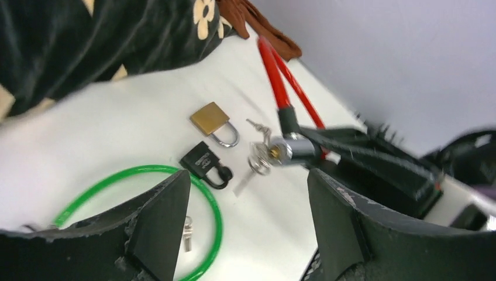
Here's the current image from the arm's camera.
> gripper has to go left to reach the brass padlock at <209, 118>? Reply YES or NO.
YES
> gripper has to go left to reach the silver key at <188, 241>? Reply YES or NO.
YES
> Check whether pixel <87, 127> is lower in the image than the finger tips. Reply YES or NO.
NO.
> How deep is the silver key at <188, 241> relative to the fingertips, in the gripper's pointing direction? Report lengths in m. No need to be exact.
Around 0.05 m to go.
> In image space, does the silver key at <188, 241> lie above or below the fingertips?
The silver key at <188, 241> appears below the fingertips in the picture.
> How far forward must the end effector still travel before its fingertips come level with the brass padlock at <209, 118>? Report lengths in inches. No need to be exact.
Around 11 in forward.
